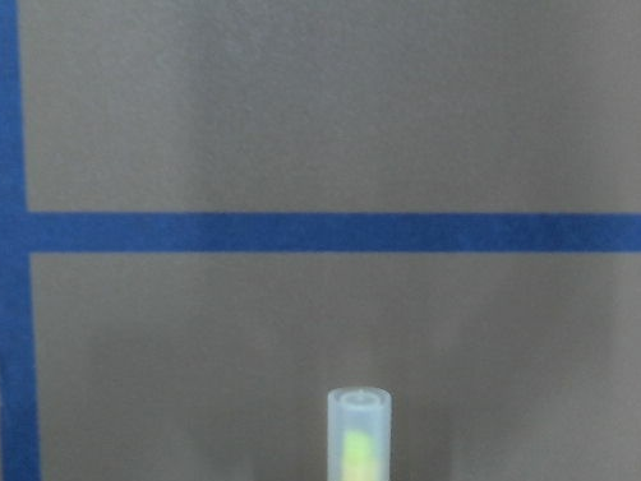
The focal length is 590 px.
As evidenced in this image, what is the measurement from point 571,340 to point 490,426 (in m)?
0.03

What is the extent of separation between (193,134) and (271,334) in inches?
2.15

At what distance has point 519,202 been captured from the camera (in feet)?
0.50

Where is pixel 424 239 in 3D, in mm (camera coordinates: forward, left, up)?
(153, -27, 0)

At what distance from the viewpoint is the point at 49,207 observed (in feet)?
0.48

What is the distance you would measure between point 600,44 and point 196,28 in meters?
0.10

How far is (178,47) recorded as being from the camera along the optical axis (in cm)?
14.6

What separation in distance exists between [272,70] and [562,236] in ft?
0.28

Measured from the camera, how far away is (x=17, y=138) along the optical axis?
14.5 cm

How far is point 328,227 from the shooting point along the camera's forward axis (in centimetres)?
15.1

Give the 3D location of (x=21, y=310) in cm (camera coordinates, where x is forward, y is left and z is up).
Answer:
(14.8, 7.6, -1.8)

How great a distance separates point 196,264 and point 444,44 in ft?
0.27

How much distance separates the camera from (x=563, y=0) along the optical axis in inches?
5.92

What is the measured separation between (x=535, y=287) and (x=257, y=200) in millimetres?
76

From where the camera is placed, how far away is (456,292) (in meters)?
0.15

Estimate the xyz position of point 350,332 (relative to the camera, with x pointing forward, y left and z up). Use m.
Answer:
(0.154, -0.008, -0.024)

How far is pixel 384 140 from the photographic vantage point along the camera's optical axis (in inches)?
5.92

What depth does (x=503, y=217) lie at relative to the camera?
0.504 feet
